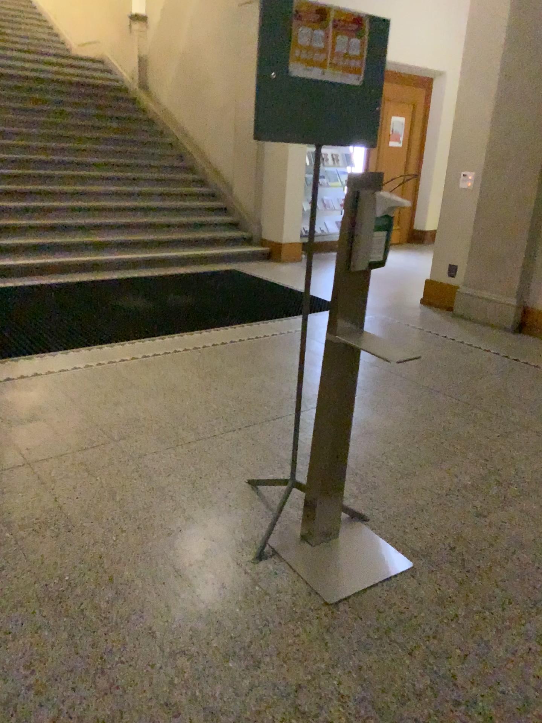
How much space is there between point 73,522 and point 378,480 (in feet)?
4.30

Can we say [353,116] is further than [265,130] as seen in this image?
Yes

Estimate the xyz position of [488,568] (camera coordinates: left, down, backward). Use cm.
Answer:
(-79, 77, -216)

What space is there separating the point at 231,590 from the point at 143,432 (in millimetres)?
1227

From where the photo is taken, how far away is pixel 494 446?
308 cm

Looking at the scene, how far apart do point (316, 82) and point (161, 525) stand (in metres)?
1.67

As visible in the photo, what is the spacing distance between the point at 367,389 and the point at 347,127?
202 centimetres

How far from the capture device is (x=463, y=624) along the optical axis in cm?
189

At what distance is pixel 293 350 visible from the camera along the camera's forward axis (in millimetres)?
4359

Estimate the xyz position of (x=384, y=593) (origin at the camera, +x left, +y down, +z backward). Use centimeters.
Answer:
(-38, 80, -201)

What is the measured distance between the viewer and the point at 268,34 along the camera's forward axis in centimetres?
181

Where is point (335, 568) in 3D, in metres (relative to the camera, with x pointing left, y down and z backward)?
(-0.23, 0.76, -2.11)

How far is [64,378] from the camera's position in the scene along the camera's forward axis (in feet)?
11.9

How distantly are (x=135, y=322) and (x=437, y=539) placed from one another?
10.3 ft

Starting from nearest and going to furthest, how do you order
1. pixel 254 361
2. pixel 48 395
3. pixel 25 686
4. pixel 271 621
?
pixel 25 686 → pixel 271 621 → pixel 48 395 → pixel 254 361

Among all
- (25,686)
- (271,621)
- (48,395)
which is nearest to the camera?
(25,686)

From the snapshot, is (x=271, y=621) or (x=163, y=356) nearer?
(x=271, y=621)

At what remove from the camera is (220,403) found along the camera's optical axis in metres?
3.42

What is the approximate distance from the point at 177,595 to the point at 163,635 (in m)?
0.17

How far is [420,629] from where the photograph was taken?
73.3 inches

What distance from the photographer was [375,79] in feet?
6.61

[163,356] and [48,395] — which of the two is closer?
[48,395]

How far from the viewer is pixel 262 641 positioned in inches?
70.0
